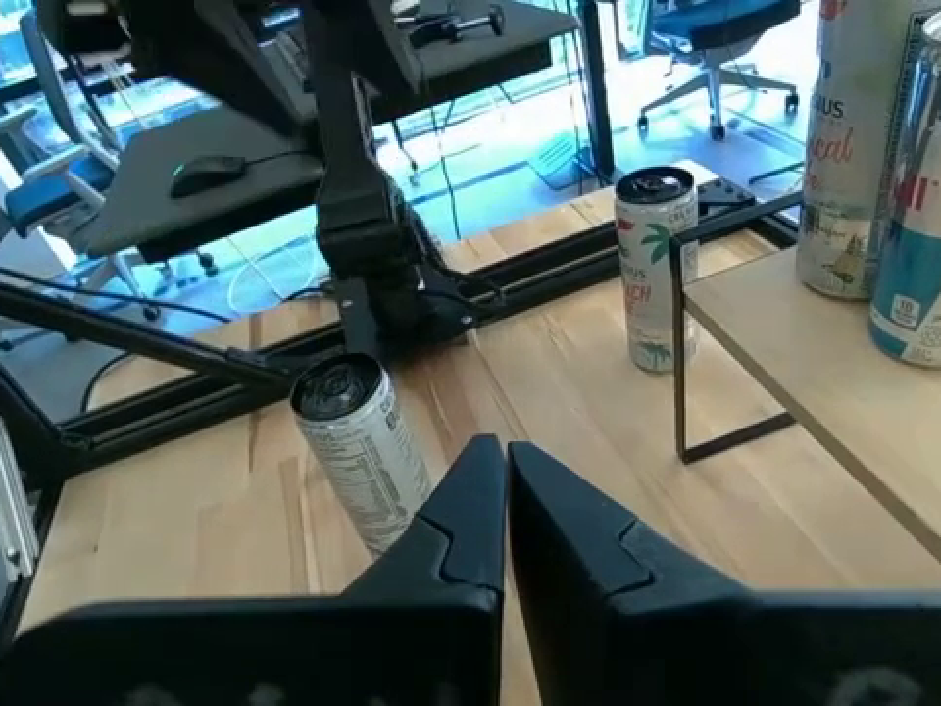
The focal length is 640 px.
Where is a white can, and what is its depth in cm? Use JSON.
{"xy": [655, 193], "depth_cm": 44.1}
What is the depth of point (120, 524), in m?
0.539
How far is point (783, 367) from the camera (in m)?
0.299
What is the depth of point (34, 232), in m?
2.817
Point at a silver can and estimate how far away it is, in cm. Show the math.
Location: (342, 399)
Endpoints: (326, 472), (406, 426)
Size in pixels = √((406 - 326)² + (472 - 426)²) = 92 px
Actual size ≈ 5.1 cm
Distance from the camera = focal length × actual size / size in pixels = 640 × 5.1 / 92 = 35.5 cm
